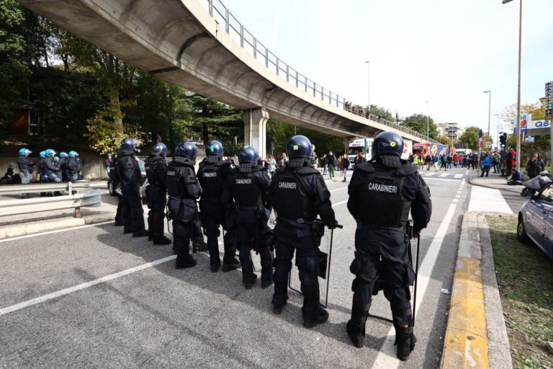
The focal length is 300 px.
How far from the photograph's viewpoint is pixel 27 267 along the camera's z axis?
4.34m

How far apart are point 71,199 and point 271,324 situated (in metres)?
6.38

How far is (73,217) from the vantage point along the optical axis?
24.5ft

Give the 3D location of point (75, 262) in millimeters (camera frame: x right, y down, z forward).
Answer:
(-3085, 1202, 4543)

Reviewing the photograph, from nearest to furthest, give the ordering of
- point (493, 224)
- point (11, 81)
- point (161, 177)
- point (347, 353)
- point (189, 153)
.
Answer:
point (347, 353) < point (189, 153) < point (161, 177) < point (493, 224) < point (11, 81)

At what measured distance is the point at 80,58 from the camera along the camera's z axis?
19.1 m

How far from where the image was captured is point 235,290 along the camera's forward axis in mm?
3674

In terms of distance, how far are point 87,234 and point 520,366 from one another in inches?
275

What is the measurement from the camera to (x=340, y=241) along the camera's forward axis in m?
5.76

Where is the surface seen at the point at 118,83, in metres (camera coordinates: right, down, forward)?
(-10.40, -6.61, 19.44)

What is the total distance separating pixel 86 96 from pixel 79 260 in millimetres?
22183

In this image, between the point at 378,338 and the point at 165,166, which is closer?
the point at 378,338

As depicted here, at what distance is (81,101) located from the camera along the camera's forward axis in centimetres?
2225

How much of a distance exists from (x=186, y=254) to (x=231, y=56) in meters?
12.8

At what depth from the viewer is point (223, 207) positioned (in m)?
4.33

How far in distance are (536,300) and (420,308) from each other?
1271 mm

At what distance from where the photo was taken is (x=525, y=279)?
3.77m

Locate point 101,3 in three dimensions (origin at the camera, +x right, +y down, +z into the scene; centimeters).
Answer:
(-491, -507, 827)

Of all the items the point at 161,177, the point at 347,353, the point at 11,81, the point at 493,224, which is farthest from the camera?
the point at 11,81

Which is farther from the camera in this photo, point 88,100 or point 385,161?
point 88,100

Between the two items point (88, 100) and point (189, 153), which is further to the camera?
point (88, 100)

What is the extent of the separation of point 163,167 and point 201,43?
9.32 meters

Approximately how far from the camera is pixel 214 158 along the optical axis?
4504mm
